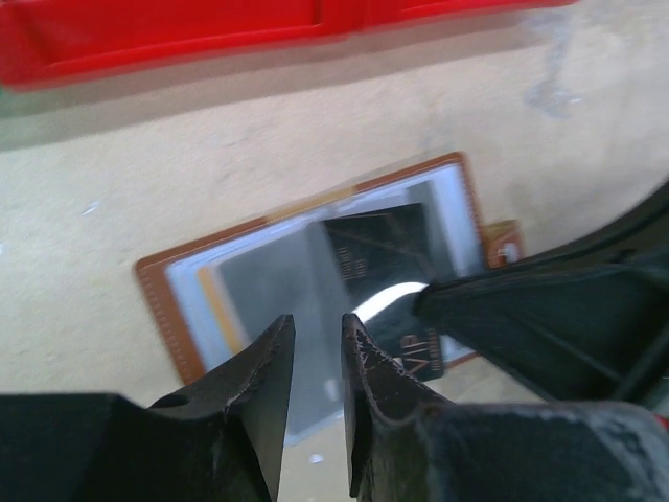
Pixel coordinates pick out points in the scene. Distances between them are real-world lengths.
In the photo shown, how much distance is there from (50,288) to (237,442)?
13.9 cm

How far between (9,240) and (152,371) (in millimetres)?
74

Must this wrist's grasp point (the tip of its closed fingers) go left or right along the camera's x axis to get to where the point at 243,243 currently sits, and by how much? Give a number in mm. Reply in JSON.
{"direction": "left", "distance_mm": 34}

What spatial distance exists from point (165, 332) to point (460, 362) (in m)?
0.149

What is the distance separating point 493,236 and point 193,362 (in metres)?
0.154

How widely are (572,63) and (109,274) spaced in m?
0.259

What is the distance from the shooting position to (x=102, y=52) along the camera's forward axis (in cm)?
12.9

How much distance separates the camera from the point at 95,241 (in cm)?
16.2

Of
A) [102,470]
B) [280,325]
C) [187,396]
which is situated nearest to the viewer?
[102,470]

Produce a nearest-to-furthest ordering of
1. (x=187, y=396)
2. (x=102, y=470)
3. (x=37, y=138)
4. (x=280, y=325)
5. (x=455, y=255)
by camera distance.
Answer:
(x=102, y=470)
(x=187, y=396)
(x=280, y=325)
(x=37, y=138)
(x=455, y=255)

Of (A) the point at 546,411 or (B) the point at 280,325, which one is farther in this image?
(B) the point at 280,325

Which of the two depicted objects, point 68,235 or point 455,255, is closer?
point 68,235

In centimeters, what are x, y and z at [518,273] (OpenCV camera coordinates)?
(7.2, 0.8, 16.3)

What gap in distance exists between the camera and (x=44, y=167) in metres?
0.154

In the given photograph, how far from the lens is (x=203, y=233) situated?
0.571ft

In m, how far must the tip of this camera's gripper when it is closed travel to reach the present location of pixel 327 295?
0.037

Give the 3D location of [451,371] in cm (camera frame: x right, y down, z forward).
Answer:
(6.0, 6.3, 21.9)

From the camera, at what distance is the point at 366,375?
0.288 ft

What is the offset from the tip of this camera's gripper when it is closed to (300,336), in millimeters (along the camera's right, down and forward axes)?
(-10, 12, 37)

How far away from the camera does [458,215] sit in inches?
7.80

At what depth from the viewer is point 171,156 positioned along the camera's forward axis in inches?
6.60

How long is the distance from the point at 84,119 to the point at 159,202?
0.135ft

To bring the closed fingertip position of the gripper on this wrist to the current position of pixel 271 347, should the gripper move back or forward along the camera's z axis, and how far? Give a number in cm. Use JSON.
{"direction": "back", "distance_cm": 4.2}

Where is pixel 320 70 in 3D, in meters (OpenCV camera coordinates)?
(-0.009, -0.083, 0.183)

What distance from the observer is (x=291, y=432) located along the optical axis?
189 mm

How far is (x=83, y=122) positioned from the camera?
0.157 metres
